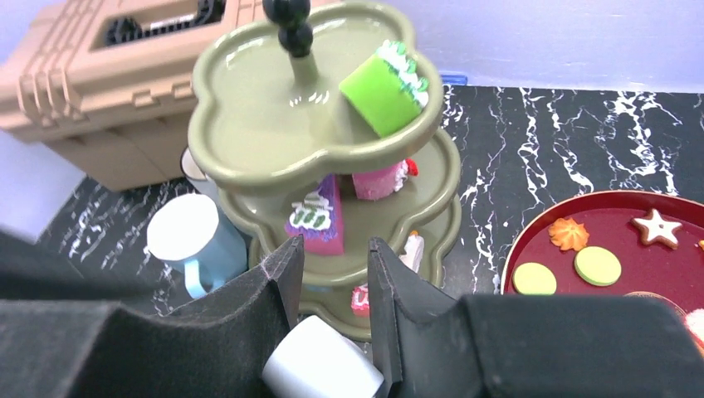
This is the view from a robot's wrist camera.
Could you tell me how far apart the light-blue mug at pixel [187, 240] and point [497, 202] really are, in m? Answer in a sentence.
The real-world distance between the light-blue mug at pixel [187, 240] and point [497, 202] is approximately 0.378m.

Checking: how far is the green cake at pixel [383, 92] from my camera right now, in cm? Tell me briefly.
The green cake at pixel [383, 92] sits 21.1cm from the camera.

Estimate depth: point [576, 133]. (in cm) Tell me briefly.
In this image, the depth of point [576, 133] is roughly 50.9cm.

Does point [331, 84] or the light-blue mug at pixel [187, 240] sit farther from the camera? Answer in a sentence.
Seen from the camera, of point [331, 84] and the light-blue mug at pixel [187, 240] the further one is the light-blue mug at pixel [187, 240].

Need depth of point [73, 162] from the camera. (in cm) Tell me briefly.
The z-distance from the camera to point [73, 162] is 50.6cm.

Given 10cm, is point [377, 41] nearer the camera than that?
no

